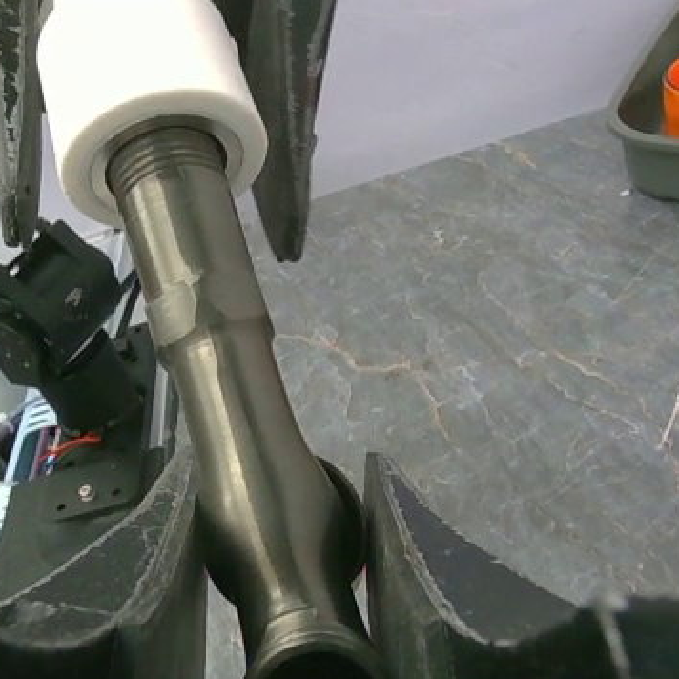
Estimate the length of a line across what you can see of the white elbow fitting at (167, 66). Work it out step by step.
Real size ≈ 3.6 cm
Edges: (44, 100), (235, 48)
Size in the image = √((235 − 44)² + (100 − 48)²) = 198 px
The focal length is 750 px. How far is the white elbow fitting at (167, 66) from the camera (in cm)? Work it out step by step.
Depth = focal length × real size / size in the image = 750 × 3.6 / 198 = 13.6 cm
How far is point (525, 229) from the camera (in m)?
0.588
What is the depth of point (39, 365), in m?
0.473
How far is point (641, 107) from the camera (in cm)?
58.1
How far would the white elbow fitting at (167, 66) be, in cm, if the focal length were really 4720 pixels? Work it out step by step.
Depth = focal length × real size / size in the image = 4720 × 3.6 / 198 = 85.8 cm
